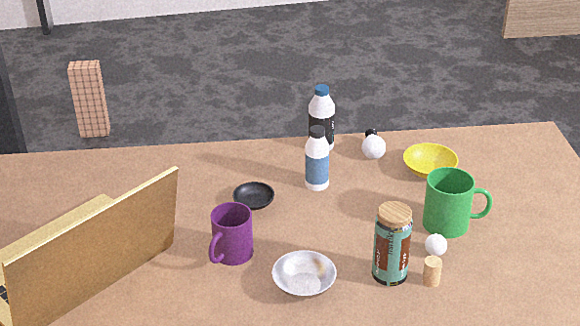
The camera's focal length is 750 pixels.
how much deeper in the frame is the bowl at (254, 194) than the jar at (392, 243)
A: 0.4 feet
B: 0.9 feet
B: 0.9 feet
What's the camera's distance to the mug at (451, 208)?
A: 4.5 feet
B: 8.2 feet
C: 2.5 feet
A: 4.5 feet
what's the real distance the jar at (392, 243) to the bowl at (254, 194)
A: 1.2 feet
B: 0.5 feet
C: 0.8 feet
D: 1.9 feet
A: 1.2 feet
9.8 feet — is the ball at (435, 245) closer than that to the camera?
A: No
B: Yes
B: Yes
Determine the distance from pixel (465, 193) to the ball at (435, 245).
A: 0.7 feet
B: 1.4 feet
C: 0.4 feet
D: 0.2 feet
C: 0.4 feet
If I'm looking through this camera, how far away is pixel (255, 189)?
A: 5.0 feet
B: 8.6 feet
C: 14.5 feet
D: 3.0 feet
A: 5.0 feet
What's the distance to pixel (473, 192) from the camera position?
A: 9.2 feet
B: 4.5 feet
B: 4.5 feet
